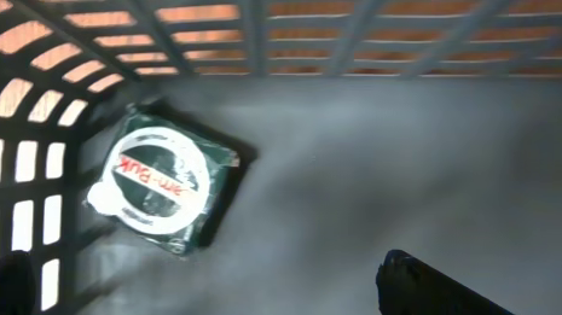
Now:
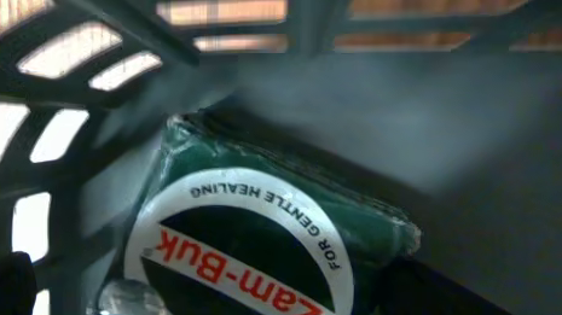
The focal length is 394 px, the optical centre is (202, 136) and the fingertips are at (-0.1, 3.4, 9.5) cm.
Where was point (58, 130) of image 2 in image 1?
[72, 110]
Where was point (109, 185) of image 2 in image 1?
[95, 145]
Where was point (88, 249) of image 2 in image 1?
[82, 179]
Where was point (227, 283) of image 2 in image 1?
[152, 182]
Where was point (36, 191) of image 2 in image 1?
[60, 141]
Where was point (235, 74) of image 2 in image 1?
[160, 87]
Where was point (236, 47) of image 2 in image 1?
[156, 73]
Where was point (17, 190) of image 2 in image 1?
[51, 137]
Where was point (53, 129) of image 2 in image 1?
[70, 109]
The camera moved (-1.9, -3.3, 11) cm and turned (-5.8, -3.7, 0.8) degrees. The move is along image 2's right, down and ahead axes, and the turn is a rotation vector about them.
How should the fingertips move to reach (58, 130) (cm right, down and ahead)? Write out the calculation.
In image 1: (72, 110)
Lens distortion: small
Without the rotation = (72, 110) rotated by (5.8, 3.7, -0.8) degrees = (98, 72)
Shift in y = 72 − 130 = -58 px
Pixels from centre = 72 − 136 = -64 px
Depth = (focal length × move down − pixels from centre × move ahead) / shift = (394 × (-3.3) − (-64) × 11) / (-58) = (-1300.2 − (-704)) / (-58) = -596.2 / (-58) = 10.3 cm
Right of the camera = (x − centre x) × depth / focal length = (58 − 202) × 10.3 / 394 = -3.8 cm
Down from the camera = (y − centre y) × depth / focal length = (130 − 136) × 10.3 / 394 = -0.2 cm
Offset = (right, down, depth) − fingertips = (-3.8, -0.2, 10.3) − (-0.1, 3.4, 9.5) = (-3.7, -3.6, 0.8) cm
Would the fingertips close on that exact spot? no
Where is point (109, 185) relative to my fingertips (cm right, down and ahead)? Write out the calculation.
In image 1: (95, 145)
Lens distortion: small
Without the rotation = (95, 145) rotated by (5.8, 3.7, -0.8) degrees = (122, 107)
Shift in y = 107 − 185 = -78 px
Pixels from centre = 107 − 136 = -29 px
Depth = (focal length × move down − pixels from centre × move ahead) / shift = (394 × (-3.3) − (-29) × 11) / (-78) = (-1300.2 − (-319)) / (-78) = -981.2 / (-78) = 12.6 cm
Right of the camera = (x − centre x) × depth / focal length = (109 − 202) × 12.6 / 394 = -3.0 cm
Down from the camera = (y − centre y) × depth / focal length = (185 − 136) × 12.6 / 394 = 1.6 cm
Offset = (right, down, depth) − fingertips = (-3.0, 1.6, 12.6) − (-0.1, 3.4, 9.5) = (-2.9, -1.8, 3.1) cm
Would the fingertips close on that exact spot? no
